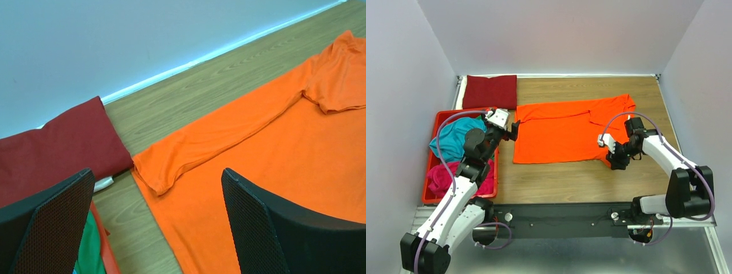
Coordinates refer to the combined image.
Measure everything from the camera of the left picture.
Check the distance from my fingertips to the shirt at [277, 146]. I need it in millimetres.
Around 358 millimetres

